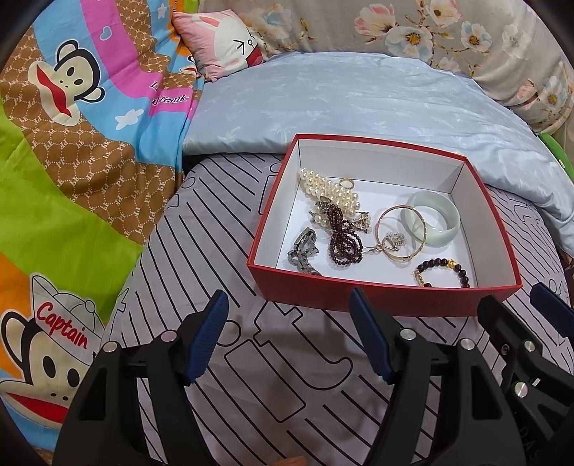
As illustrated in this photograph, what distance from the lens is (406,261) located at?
7.89 inches

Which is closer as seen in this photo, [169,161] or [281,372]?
[281,372]

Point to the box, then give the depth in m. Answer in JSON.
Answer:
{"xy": [323, 291], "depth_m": 0.148}

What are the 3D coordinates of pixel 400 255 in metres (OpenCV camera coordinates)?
(0.118, 0.023, 0.206)

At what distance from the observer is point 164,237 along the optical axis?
0.823 ft

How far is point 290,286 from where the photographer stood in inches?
6.04

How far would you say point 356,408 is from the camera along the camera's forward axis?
0.420ft

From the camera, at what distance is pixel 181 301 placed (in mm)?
197

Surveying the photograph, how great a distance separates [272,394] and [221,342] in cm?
6.3

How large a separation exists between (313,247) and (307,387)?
0.425ft

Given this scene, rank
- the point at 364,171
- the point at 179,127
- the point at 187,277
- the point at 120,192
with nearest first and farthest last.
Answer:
the point at 187,277, the point at 364,171, the point at 120,192, the point at 179,127

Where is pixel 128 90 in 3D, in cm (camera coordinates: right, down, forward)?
(-36.2, -32.5, 32.4)

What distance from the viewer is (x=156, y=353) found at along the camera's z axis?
2.37 inches

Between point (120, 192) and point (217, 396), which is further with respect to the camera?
point (120, 192)

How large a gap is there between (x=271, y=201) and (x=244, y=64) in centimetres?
81.1

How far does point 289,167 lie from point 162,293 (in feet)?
0.64

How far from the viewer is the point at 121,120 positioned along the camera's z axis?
0.976ft

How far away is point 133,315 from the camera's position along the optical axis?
18.6 centimetres

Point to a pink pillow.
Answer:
(222,43)
